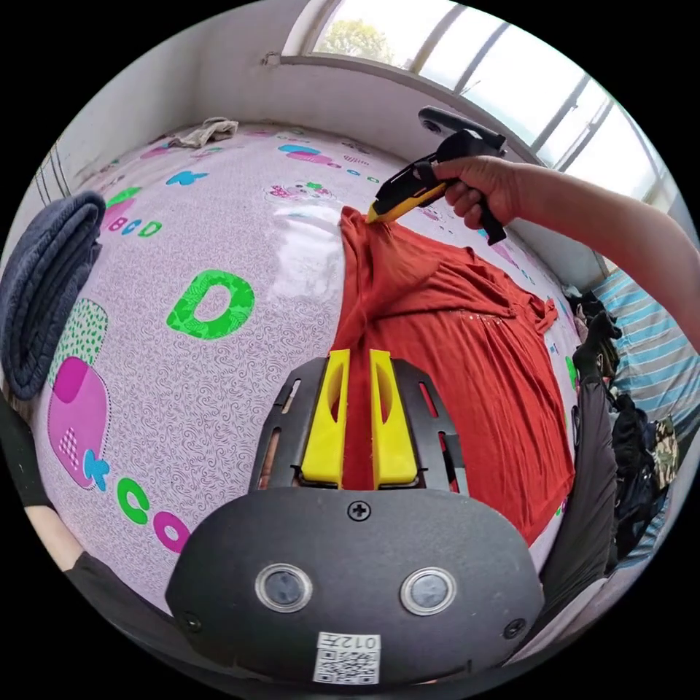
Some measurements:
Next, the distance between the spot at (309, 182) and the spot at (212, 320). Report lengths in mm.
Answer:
343mm
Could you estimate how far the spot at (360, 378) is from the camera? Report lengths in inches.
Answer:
7.4in
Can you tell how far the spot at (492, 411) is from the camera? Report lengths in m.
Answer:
0.214m
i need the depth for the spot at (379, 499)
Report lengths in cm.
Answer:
4.9cm
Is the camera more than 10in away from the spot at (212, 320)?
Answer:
No
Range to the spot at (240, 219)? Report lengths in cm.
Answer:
21.4cm
